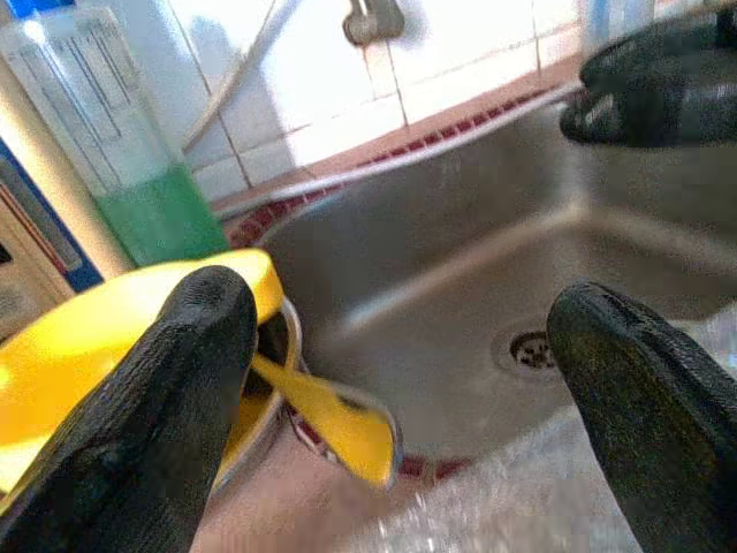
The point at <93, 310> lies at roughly twenty-two centimetres from the camera.
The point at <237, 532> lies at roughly sixteen centimetres from the camera.
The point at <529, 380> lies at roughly thirty-nine centimetres from the camera.
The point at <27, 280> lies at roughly twenty-eight centimetres from the camera.
